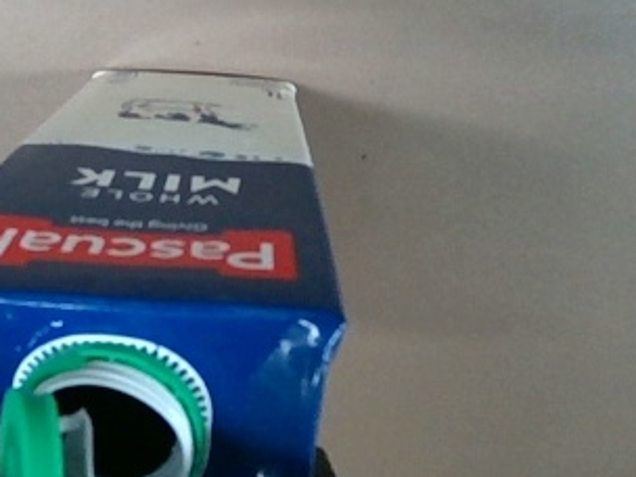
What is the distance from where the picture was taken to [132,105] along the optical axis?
0.242 metres

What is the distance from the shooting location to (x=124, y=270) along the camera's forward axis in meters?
0.128

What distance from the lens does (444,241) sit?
329mm

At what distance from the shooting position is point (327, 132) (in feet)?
1.010

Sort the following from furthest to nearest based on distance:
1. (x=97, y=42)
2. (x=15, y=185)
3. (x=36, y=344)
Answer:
1. (x=97, y=42)
2. (x=15, y=185)
3. (x=36, y=344)

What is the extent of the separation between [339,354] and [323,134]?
0.307 ft

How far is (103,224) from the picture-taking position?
0.477ft

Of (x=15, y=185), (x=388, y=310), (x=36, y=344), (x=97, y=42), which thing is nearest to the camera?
(x=36, y=344)

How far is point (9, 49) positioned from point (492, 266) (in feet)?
0.671

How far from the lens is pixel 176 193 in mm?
166

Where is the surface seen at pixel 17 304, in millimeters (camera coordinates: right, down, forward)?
(-44, 10, 115)

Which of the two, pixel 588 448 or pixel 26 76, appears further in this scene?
pixel 588 448

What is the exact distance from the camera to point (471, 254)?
0.333m

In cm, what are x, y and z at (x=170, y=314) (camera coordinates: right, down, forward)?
(-2.2, 1.1, 11.9)

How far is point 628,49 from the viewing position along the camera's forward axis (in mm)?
310

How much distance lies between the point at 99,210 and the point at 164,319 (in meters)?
0.043

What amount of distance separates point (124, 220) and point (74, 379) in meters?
0.040

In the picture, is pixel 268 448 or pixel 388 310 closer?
pixel 268 448

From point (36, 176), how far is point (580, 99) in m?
0.217

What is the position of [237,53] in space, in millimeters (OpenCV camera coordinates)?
(-30, -68, 293)

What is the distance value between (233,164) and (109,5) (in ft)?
0.407

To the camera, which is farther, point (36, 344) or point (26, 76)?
point (26, 76)

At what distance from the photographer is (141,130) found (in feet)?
0.694
